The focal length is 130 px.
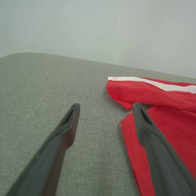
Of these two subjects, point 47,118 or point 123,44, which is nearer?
point 47,118

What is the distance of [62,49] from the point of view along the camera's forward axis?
0.60 meters

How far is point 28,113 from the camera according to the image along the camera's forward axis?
0.21 m

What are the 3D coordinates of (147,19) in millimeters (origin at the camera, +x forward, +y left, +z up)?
(526, -197, 315)

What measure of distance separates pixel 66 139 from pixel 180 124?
208mm

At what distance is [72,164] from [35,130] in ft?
0.24

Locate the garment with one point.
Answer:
(189, 122)

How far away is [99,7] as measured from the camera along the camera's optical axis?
20.19 inches

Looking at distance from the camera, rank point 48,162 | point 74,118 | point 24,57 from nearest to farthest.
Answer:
point 48,162 < point 74,118 < point 24,57

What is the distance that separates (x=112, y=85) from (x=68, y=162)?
14.7cm

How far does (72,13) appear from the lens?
52.5 centimetres

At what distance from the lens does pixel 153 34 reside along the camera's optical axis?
551 mm

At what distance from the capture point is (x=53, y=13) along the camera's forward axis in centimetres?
52.7

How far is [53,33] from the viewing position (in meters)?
0.56

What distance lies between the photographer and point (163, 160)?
61 millimetres

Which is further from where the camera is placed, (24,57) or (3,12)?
(3,12)

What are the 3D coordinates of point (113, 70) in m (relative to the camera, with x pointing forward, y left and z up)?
(0.382, -0.043, 0.078)

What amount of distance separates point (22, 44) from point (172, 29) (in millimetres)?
643
